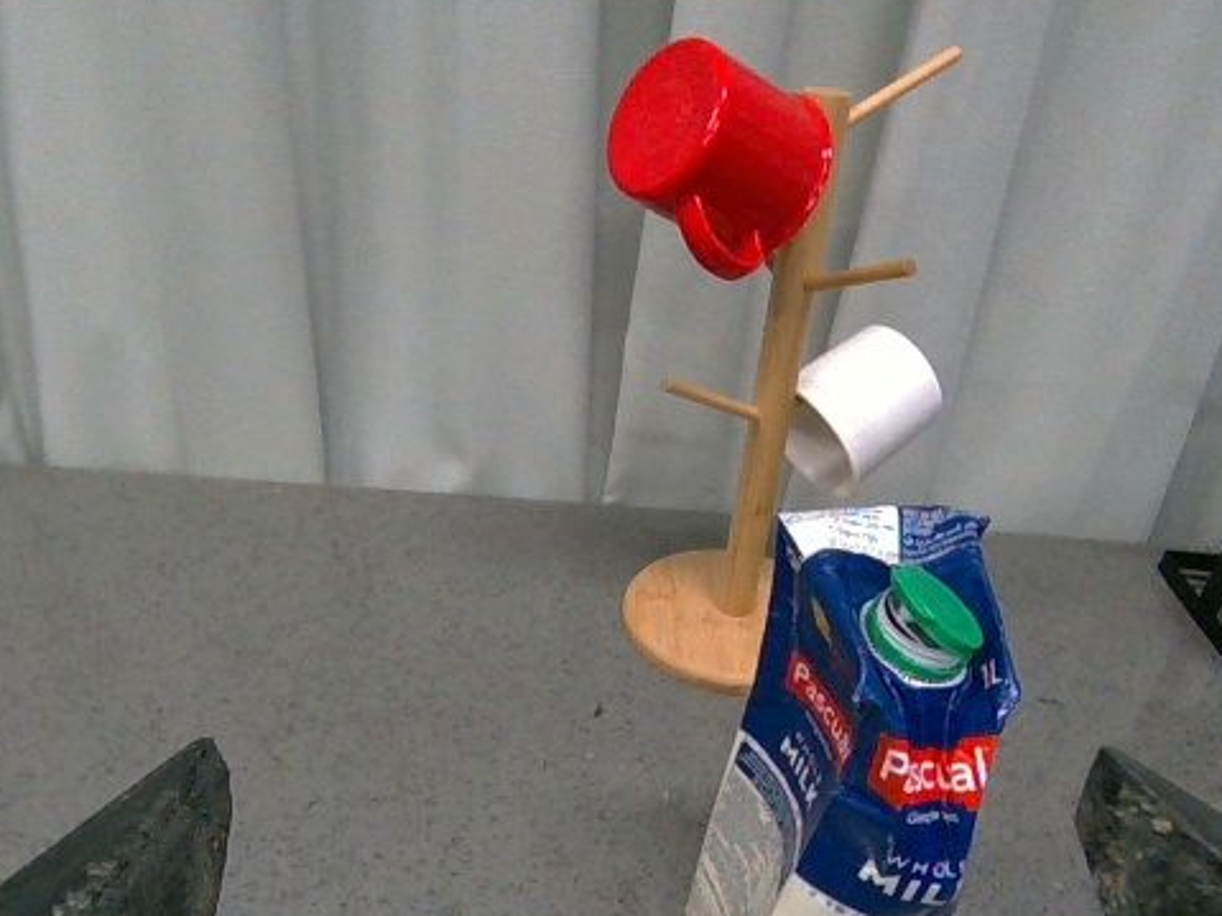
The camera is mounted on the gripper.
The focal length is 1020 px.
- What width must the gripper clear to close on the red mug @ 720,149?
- ~66 mm
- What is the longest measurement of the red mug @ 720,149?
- ~93 mm
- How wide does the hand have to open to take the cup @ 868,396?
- ~63 mm
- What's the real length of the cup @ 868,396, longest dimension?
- ~90 mm
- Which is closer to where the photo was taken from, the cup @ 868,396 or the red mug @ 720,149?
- the red mug
